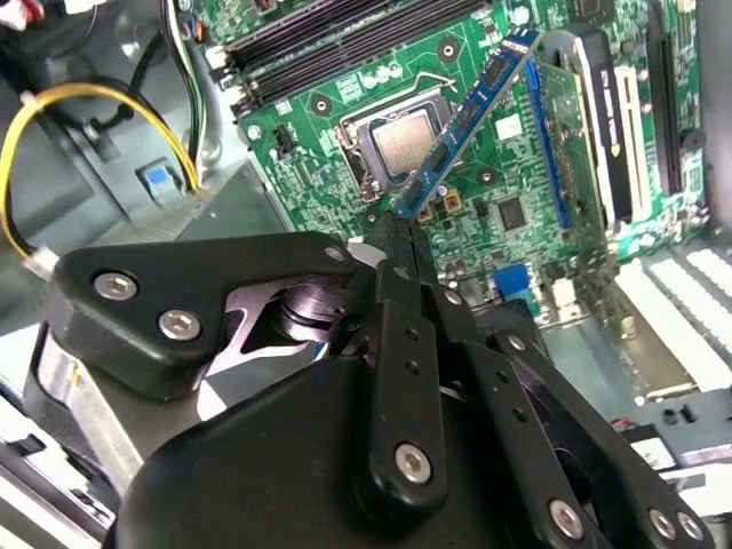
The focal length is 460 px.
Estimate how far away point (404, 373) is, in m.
0.082
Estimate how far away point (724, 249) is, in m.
0.269
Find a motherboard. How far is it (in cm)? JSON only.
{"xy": [578, 180], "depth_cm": 22.1}
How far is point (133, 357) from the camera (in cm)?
6.9
